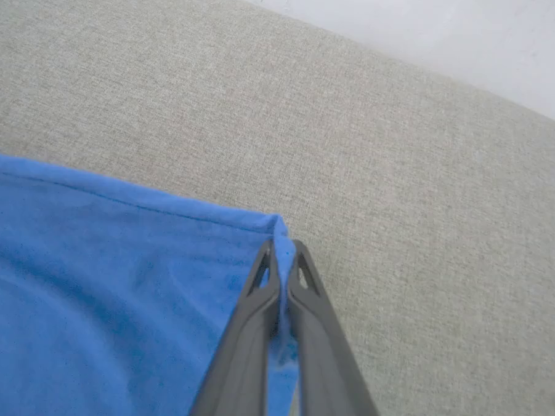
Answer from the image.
- Estimate how far point 111,312 lies from point 546,260 in the physical scene. (Unit: cm) Number only.
= 27.8
- What's the range from the camera to point 332,113 (cm)? Number only.
= 24.6
- Check: point 111,312 nearer than 6.5 centimeters to camera? (Y/N)
= N
- How much distance separates the camera from point 546,260 (cm)? Number only.
= 20.2
- What depth would a depth sensor at the camera report for point 444,120 (cm)? Number only.
= 25.8
- How far is point 152,312 from me, looking through this camera (cm)? Number only.
= 14.7
- Determine the additional camera distance of point 190,69 over point 57,340. (Unit: cm) Number only.
= 11.7
